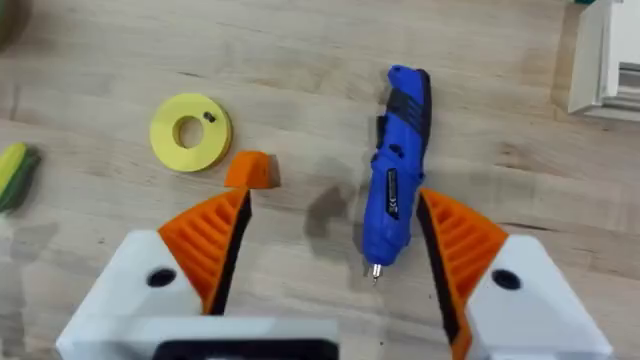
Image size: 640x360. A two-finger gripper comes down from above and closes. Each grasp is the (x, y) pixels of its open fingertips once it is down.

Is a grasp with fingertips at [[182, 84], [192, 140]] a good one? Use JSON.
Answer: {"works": true}

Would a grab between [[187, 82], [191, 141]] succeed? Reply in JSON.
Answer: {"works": true}

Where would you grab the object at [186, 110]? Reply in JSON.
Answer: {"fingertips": [[175, 178], [192, 136]]}

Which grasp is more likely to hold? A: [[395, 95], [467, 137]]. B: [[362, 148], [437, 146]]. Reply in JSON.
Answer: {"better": "B", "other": "finger_hits_object"}

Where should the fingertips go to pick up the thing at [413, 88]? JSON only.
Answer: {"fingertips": [[360, 161], [434, 170]]}

